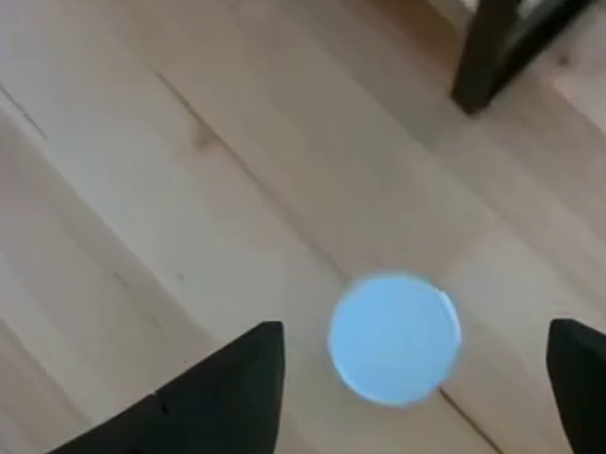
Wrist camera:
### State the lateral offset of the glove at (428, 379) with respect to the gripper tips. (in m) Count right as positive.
No glove visible.

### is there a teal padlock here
No.

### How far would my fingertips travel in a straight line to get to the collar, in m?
Not in frame.

